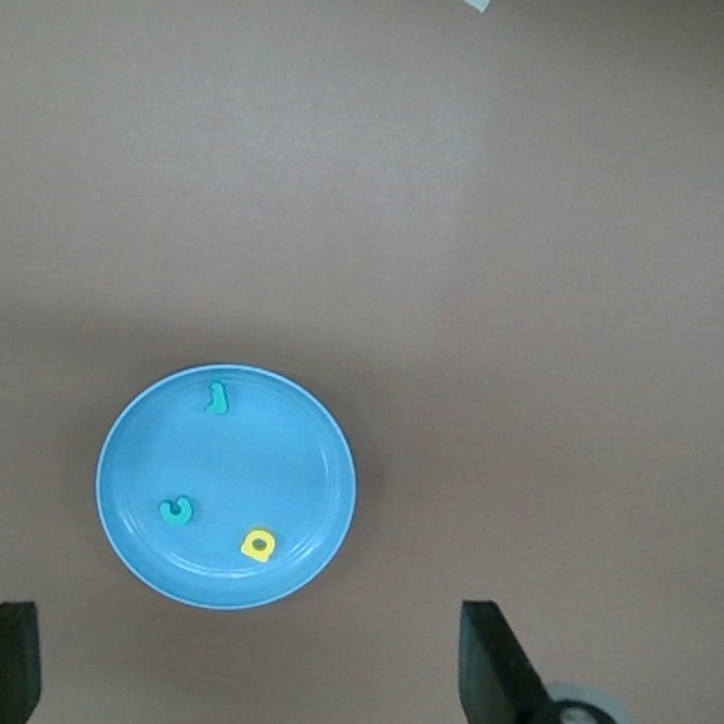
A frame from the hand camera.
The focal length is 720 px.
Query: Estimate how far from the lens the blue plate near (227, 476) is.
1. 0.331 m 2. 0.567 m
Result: 2
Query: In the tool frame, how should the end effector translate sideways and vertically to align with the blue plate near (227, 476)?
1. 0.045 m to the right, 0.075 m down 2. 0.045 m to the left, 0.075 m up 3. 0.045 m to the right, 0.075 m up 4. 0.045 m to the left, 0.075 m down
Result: 4
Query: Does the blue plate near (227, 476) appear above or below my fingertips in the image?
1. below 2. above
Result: 2
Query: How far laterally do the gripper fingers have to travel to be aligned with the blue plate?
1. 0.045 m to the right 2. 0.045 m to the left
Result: 2
